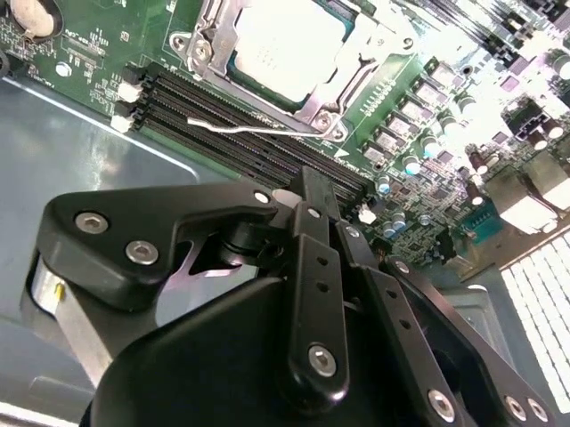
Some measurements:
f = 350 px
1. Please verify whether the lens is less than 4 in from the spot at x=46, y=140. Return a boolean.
False
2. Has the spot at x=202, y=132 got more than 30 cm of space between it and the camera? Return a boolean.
False
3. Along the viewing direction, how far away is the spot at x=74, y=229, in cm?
Looks like 7.0 cm.
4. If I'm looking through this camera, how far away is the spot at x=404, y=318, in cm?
It's about 8.8 cm away.
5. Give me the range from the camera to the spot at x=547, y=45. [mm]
141 mm from the camera.
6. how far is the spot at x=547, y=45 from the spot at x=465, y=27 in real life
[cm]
They're about 3.3 cm apart.
